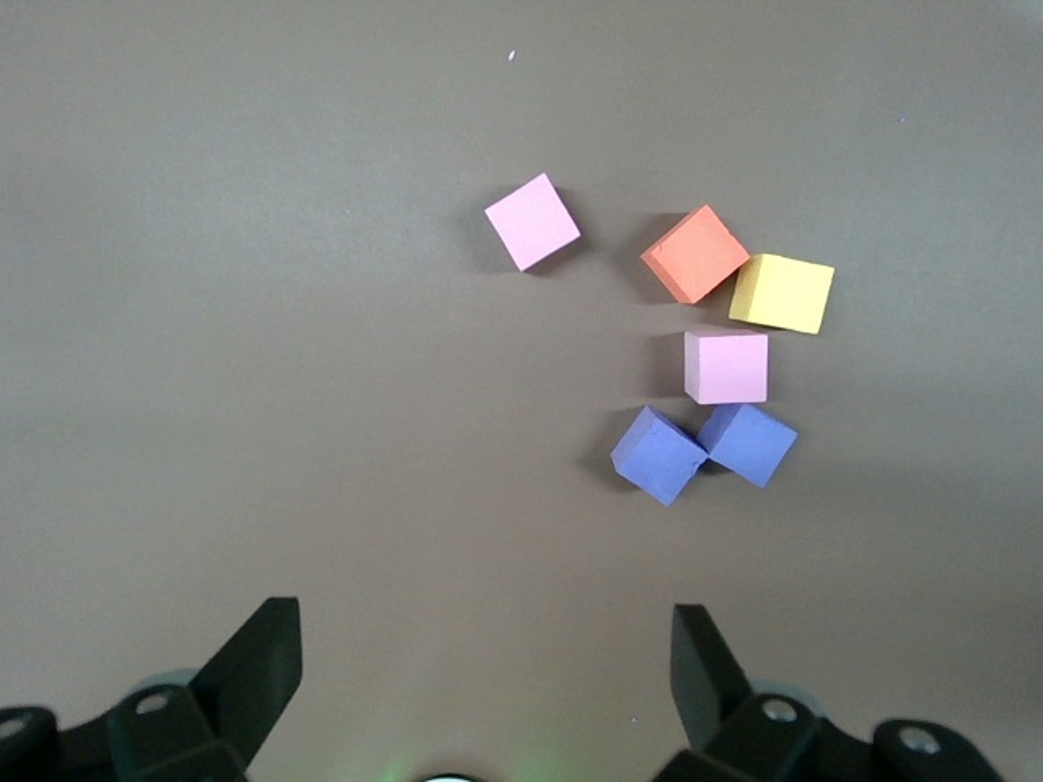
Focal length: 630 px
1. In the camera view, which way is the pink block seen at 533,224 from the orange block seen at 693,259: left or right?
Left
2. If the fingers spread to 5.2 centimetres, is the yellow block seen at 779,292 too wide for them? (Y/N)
Y
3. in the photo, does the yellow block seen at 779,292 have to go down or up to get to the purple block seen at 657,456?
Down
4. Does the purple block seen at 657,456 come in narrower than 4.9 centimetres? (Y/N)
N
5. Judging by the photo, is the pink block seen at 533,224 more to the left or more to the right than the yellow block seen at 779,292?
Left
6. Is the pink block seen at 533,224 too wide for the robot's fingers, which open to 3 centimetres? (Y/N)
Y
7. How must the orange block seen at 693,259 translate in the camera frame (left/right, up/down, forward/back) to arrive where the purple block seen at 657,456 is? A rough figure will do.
Left 2 centimetres, down 17 centimetres, forward 3 centimetres
